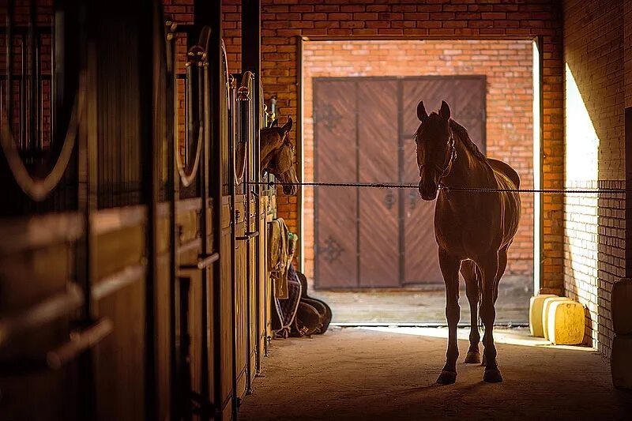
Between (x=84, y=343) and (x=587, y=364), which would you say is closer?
(x=84, y=343)

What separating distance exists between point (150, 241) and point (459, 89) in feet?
56.0

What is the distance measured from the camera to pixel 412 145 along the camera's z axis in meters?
21.9

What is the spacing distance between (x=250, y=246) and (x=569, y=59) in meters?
5.50

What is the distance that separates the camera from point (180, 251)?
6.02 metres

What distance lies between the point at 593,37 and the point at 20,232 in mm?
11137

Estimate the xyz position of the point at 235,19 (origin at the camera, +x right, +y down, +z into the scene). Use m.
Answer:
(-0.73, -1.75, 15.92)

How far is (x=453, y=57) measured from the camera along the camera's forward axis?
21750 mm

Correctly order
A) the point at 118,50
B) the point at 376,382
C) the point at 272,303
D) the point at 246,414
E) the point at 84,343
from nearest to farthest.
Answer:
the point at 84,343 < the point at 118,50 < the point at 246,414 < the point at 376,382 < the point at 272,303

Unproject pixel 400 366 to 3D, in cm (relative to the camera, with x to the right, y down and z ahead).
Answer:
(59, 108, 1211)

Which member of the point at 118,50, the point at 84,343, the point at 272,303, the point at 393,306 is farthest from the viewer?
the point at 393,306

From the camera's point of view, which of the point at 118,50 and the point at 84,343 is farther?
the point at 118,50

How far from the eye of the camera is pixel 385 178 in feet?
72.2

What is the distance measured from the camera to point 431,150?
34.9 feet

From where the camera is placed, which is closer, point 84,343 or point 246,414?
point 84,343

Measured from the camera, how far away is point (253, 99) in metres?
11.8

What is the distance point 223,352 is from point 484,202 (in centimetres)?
374

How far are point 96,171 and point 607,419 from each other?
5.51m

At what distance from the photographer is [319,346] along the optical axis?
13.8 metres

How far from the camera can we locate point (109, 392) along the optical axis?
434 cm

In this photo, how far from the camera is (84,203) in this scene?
3.62 m

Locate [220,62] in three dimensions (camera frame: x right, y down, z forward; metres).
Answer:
(-0.42, -0.64, 7.54)

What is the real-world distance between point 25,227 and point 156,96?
6.75ft
